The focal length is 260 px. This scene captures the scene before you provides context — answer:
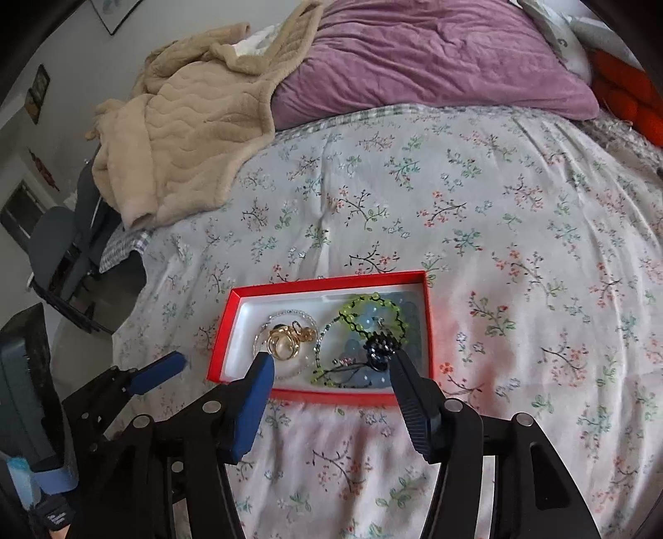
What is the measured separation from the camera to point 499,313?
19.3 cm

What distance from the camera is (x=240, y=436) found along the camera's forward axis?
6.7 cm

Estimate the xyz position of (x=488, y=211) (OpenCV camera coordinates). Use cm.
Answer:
(17.9, -9.3, 24.5)

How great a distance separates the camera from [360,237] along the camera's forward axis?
0.290m

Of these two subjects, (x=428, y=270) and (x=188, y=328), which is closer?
(x=428, y=270)

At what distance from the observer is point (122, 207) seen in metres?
0.469

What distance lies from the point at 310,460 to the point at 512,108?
2.120 ft

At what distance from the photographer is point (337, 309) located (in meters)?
0.212

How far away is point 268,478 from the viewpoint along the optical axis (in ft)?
0.602

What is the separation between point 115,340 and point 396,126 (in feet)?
2.368

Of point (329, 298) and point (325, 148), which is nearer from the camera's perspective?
point (329, 298)

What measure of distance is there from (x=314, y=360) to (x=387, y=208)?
0.649 ft

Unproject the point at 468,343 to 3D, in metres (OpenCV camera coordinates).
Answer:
(0.117, 0.045, 0.195)

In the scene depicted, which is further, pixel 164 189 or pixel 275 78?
pixel 164 189

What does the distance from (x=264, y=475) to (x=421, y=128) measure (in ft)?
1.564

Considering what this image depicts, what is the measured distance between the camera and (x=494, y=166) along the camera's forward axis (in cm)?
25.1

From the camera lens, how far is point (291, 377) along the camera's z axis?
0.195 metres

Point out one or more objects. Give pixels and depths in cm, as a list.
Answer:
- beige blanket (187,125): 51.4 cm
